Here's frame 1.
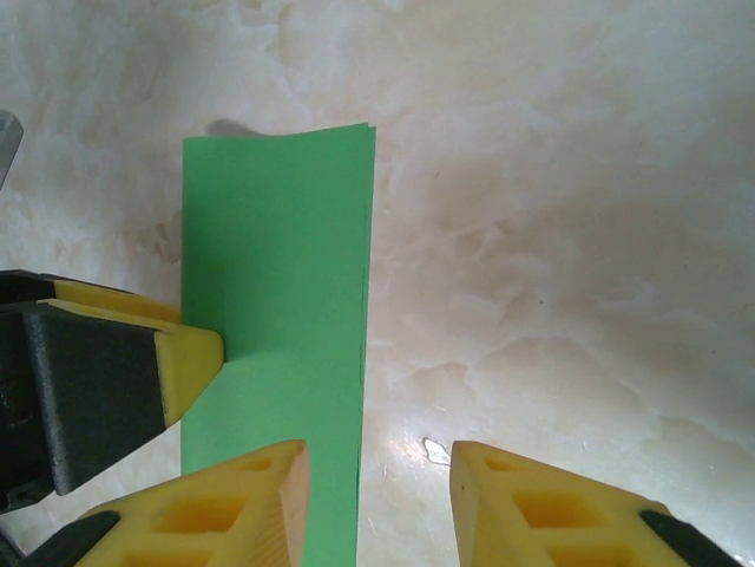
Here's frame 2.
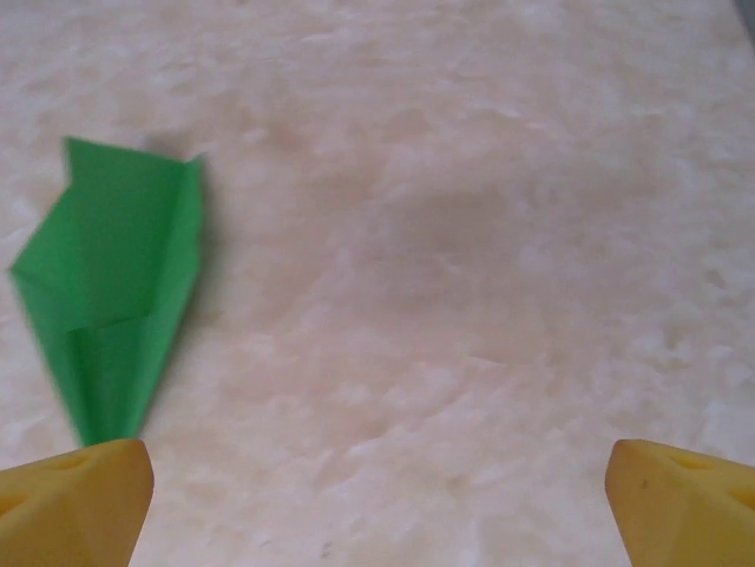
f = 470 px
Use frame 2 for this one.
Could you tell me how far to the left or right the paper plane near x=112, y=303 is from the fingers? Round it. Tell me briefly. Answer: That's 0.15 meters to the left.
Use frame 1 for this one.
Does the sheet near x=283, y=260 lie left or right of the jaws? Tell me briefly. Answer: Going by the photo, left.
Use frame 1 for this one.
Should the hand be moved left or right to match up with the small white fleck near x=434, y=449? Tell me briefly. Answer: Right, no doubt.
